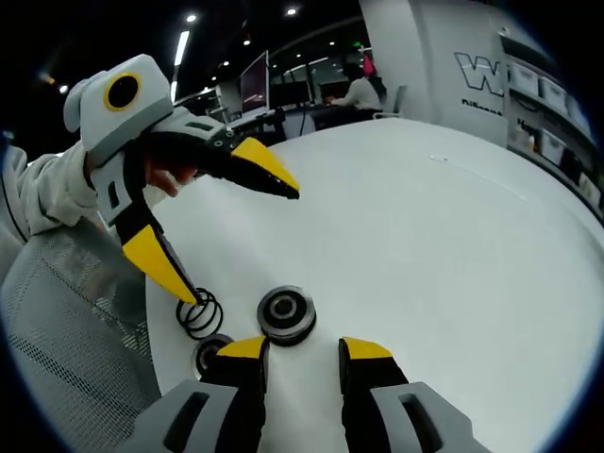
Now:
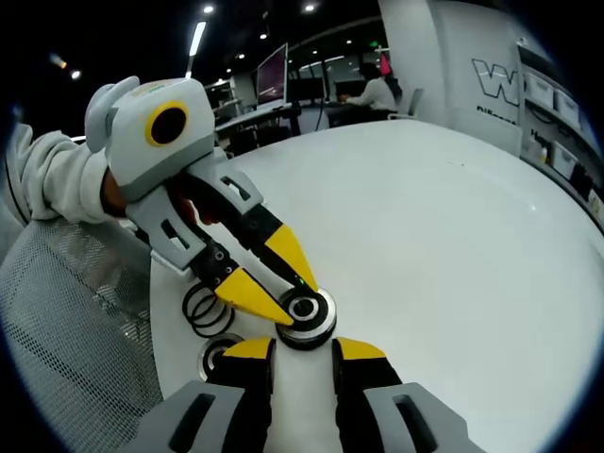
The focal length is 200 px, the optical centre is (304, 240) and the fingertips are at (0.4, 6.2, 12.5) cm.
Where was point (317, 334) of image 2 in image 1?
[296, 330]
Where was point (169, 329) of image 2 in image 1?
[164, 334]
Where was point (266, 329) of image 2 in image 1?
[253, 329]
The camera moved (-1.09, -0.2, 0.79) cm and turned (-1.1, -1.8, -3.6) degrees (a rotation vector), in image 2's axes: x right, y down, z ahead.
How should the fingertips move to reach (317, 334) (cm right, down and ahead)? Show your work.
In image 1: (296, 330)
Lens distortion: too large to triangulate
Depth ≈ 11.1 cm
Right of the camera ≈ 0.8 cm
Down from the camera ≈ 5.7 cm
From the fingertips = (right, down, depth) - fingertips = (0.8, 5.7, 11.1) - (0.4, 6.2, 12.5) = (0.4, -0.5, -1.4) cm
Between the fingers? yes
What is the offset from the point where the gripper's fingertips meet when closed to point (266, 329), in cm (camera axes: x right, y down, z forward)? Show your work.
In image 1: (253, 329)
Lens distortion: too large to triangulate
Depth ≈ 13.5 cm
Right of the camera ≈ -2.8 cm
Down from the camera ≈ 6.6 cm
From the fingertips = (right, down, depth) - fingertips = (-2.8, 6.6, 13.5) - (0.4, 6.2, 12.5) = (-3.2, 0.4, 1.0) cm
Between the fingers? maybe
